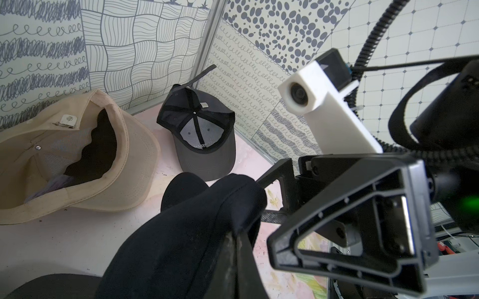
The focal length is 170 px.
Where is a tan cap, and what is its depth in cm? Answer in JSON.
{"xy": [80, 156], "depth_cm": 35.4}
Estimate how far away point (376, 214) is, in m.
0.092
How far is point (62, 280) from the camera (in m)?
0.244
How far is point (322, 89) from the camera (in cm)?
12.6
